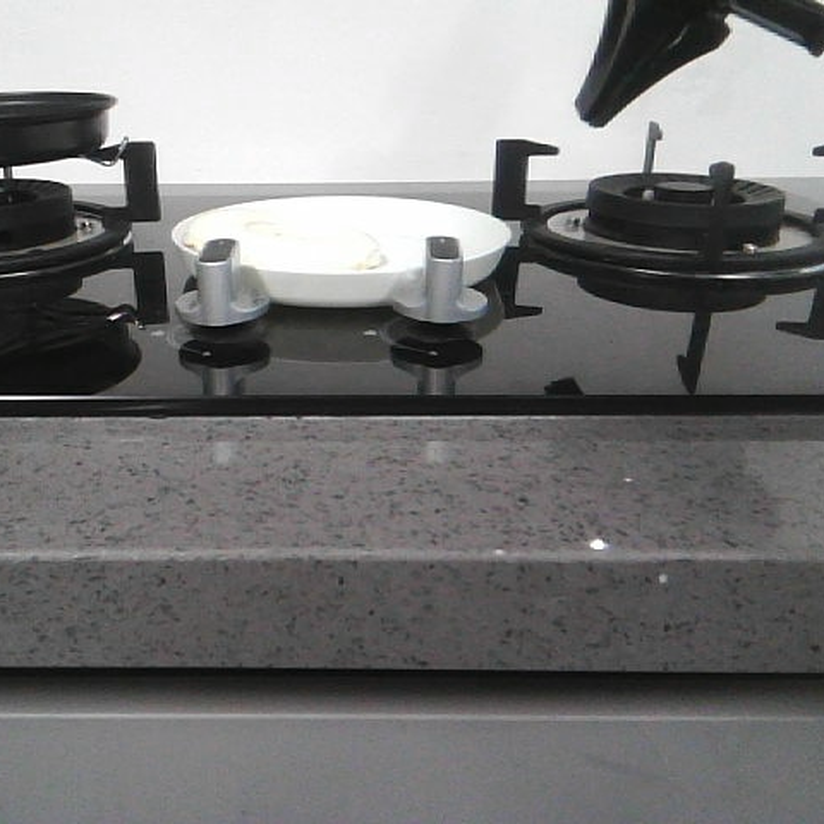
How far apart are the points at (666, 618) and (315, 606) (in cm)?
9.9
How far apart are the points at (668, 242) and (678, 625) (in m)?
0.299
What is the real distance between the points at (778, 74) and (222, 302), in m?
0.653
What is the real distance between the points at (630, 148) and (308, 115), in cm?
29.6
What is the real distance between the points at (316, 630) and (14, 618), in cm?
8.7
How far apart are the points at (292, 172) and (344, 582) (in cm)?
61.1
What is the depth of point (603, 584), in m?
0.235
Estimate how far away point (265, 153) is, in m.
0.778
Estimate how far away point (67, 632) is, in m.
0.243
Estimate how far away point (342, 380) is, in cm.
86.3
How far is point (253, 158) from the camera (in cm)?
77.9
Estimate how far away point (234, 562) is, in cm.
23.3
